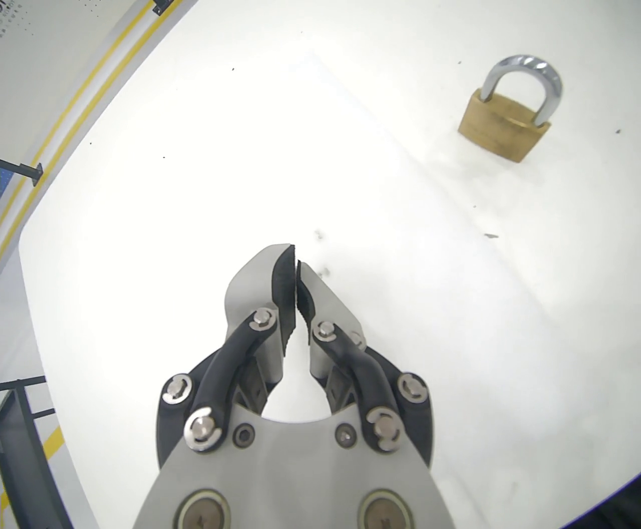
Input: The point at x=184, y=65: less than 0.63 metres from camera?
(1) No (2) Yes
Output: (2) Yes
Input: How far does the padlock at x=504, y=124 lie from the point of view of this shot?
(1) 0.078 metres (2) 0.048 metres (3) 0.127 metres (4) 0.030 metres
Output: (3) 0.127 metres
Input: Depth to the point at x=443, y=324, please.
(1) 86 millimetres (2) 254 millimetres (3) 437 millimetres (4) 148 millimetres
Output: (4) 148 millimetres
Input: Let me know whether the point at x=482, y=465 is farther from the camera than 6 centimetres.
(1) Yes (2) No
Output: (1) Yes
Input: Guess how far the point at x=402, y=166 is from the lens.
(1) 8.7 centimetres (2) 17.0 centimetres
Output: (2) 17.0 centimetres
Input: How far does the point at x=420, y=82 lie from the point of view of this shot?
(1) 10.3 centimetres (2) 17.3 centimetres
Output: (2) 17.3 centimetres
